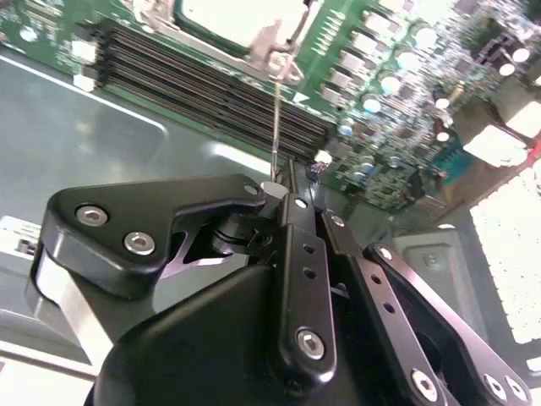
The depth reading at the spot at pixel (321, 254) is 0.093 m.
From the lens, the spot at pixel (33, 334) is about 0.123 m away.
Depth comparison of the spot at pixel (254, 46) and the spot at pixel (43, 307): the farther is the spot at pixel (254, 46).
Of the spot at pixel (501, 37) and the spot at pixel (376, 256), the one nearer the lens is the spot at pixel (376, 256).
